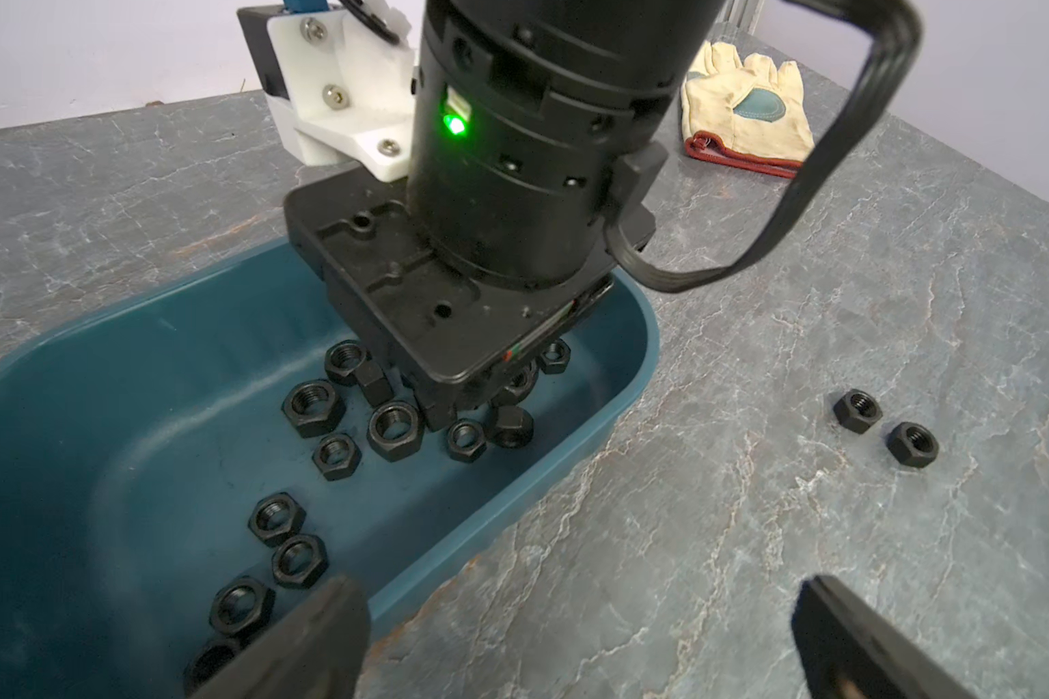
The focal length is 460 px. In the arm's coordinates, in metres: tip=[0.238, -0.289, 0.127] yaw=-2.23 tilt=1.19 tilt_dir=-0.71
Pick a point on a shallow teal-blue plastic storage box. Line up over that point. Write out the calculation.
Shallow teal-blue plastic storage box: pixel (644, 361)
Going straight down, the gripper lands at: (540, 681)
Offset right in the image ≈ 0.036 m
Offset up in the image ≈ 0.097 m
Image right, in the arm's axes = (cos(yaw), sin(yaw)) = (cos(-2.23), sin(-2.23)) = (-0.612, -0.790)
Image up, in the arm's axes = (-sin(yaw), cos(yaw)) = (0.790, -0.612)
Move = offset right * image right + offset up * image up = 0.036 * (-0.612, -0.790) + 0.097 * (0.790, -0.612) = (0.055, -0.088) m
Goal = tip + move = (0.238, -0.289) + (0.055, -0.088) = (0.293, -0.377) m
Distance to move = sqrt(0.055^2 + (-0.088)^2) = 0.104 m
Lined up to begin with (within 0.02 m)? 0.104 >= 0.02, so no
